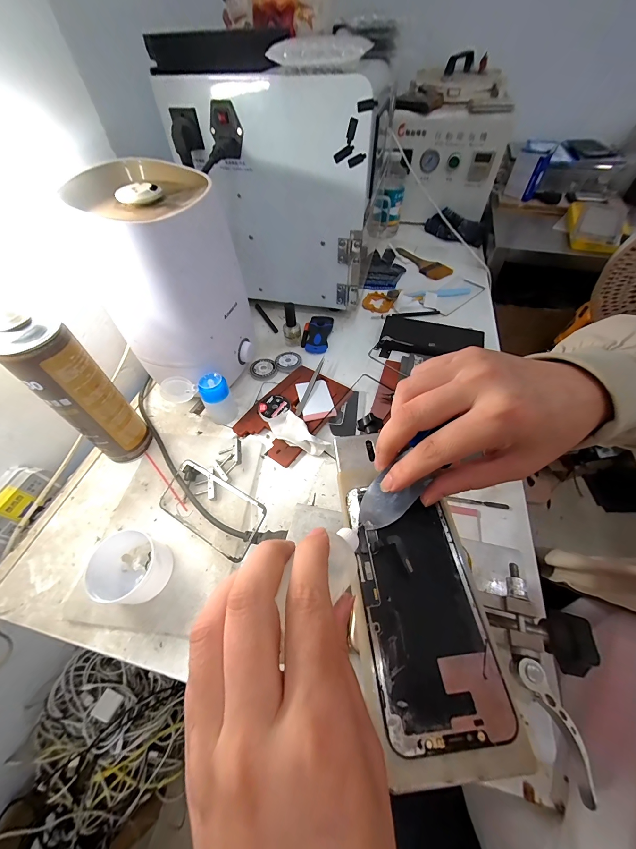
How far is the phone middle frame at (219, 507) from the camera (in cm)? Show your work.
Edge pixels: (171, 479), (257, 536)
True size across the view ≈ 12.5 cm
Size in the image = √((257 - 171)² + (536 - 479)²) = 103 px
Focal length ≈ 300 px
Depth = focal length × true size / size in the image = 300 × 12.5 / 103 = 36.4 cm
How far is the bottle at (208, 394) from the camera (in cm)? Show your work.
Edge pixels: (161, 382), (237, 416)
True size across the view ≈ 12.4 cm
Size in the image = √((237 - 161)² + (416 - 382)²) = 83 px
Depth = focal length × true size / size in the image = 300 × 12.4 / 83 = 44.8 cm
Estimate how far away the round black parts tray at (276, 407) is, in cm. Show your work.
Edge pixels: (257, 409), (290, 409)
True size across the view ≈ 5.1 cm
Size in the image = 290 - 257 = 33 px
Depth = focal length × true size / size in the image = 300 × 5.1 / 33 = 46.4 cm
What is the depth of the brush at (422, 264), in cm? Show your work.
Edge pixels: (394, 250), (453, 272)
True size across the view ≈ 15.5 cm
Size in the image = √((453 - 394)² + (272 - 250)²) = 63 px
Depth = focal length × true size / size in the image = 300 × 15.5 / 63 = 73.8 cm
